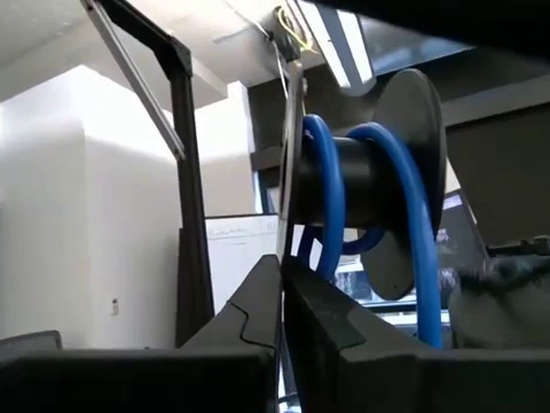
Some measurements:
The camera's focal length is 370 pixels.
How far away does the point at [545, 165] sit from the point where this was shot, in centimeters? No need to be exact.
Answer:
about 293 cm
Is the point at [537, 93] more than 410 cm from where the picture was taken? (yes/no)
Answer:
no
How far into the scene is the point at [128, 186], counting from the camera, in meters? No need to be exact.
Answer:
about 2.99 m
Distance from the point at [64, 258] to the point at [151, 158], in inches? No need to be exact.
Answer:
about 44 in
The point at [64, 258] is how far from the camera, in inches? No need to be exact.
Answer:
about 103 in
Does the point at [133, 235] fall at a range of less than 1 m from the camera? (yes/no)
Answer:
no
